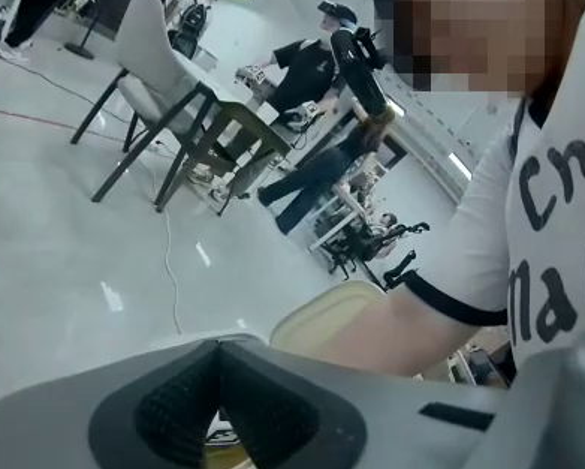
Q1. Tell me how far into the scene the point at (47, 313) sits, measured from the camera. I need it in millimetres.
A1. 346 millimetres

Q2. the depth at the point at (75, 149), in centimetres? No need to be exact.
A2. 74 centimetres

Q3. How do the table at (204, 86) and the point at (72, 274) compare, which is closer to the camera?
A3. the point at (72, 274)

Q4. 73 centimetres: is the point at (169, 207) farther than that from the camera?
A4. yes

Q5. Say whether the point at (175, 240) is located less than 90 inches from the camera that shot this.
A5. yes

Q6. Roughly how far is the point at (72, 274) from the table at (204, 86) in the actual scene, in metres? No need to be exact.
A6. 0.79 metres

